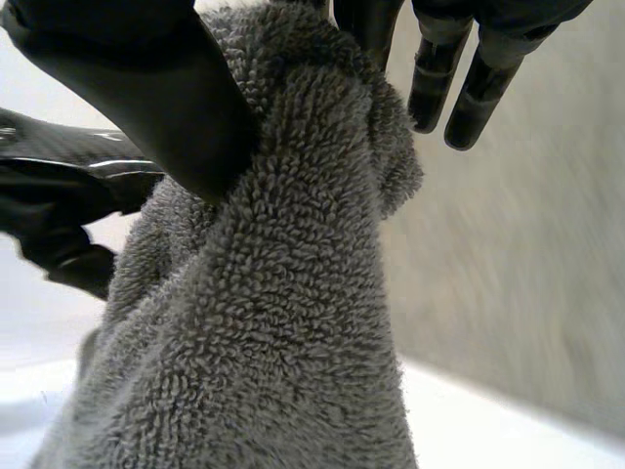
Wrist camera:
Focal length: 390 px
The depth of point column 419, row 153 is 28.0 in.
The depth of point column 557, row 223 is 21.7 in.
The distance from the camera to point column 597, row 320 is 20.3 in.
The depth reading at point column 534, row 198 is 22.5 in.
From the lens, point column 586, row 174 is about 20.6 in away.
